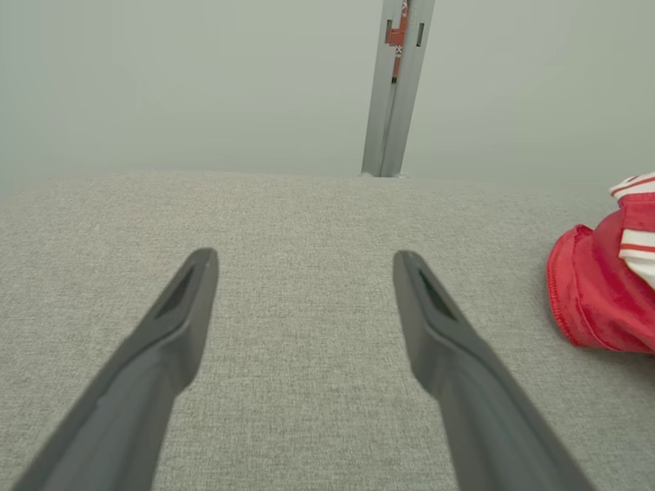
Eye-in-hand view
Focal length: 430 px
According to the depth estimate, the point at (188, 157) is 74 centimetres from the camera.
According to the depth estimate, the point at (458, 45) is 69 centimetres from the camera.
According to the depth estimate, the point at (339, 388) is 23 centimetres from the camera.
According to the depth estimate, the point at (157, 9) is 61 centimetres from the camera.
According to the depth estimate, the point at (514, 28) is 69 centimetres from the camera.
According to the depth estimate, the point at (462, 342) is 8 centimetres from the camera.
